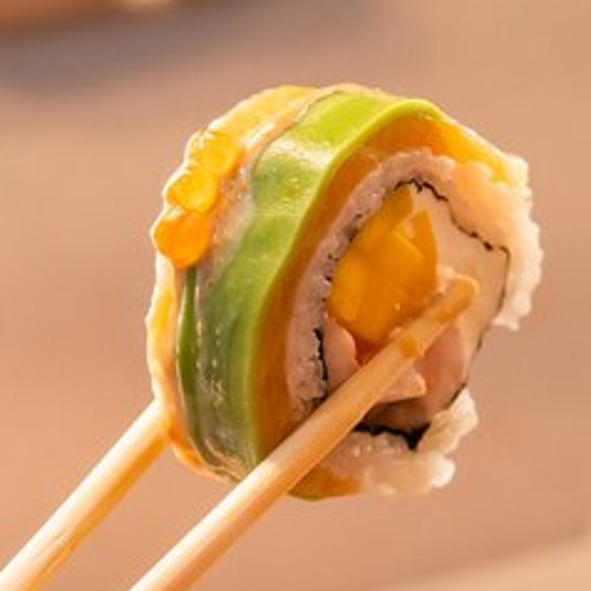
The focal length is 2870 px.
The sushi roll at 331,276 has a depth from the camera of 30.8 cm.
Going straight from the spot at pixel 202,301 to the sushi roll at 331,276 covers 1.4 cm.
Along the camera's viewing axis, the spot at pixel 197,180 is 30.6 cm out.
distance from the spot at pixel 368,291 to the spot at pixel 423,180 is roughly 1.5 cm
